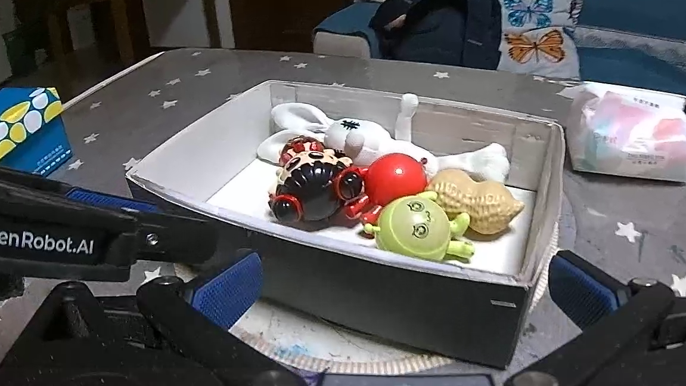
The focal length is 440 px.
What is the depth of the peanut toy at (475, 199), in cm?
33.3
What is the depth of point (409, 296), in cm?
21.9
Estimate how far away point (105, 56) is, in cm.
320.1
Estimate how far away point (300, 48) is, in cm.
264.0
